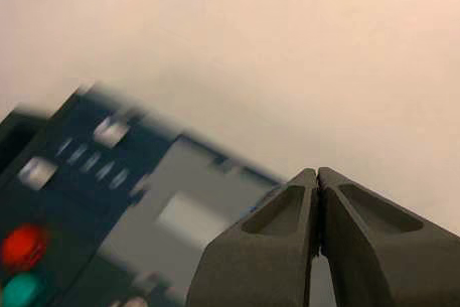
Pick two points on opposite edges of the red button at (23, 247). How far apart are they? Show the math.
Actual span ≈ 3.1 cm
Edge pixels: (9, 233), (38, 261)
Span in pixels = √((38 − 9)² + (261 − 233)²) = 40 px
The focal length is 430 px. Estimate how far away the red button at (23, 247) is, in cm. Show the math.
Depth = focal length × actual span ÷ span in pixels = 430 × 3.1 ÷ 40 = 33.3 cm
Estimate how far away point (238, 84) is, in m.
0.487
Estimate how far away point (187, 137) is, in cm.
35.9
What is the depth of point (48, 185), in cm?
34.2
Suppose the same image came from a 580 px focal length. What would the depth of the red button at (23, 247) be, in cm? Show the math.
Depth = focal length × actual span ÷ span in pixels = 580 × 3.1 ÷ 40 = 45.0 cm
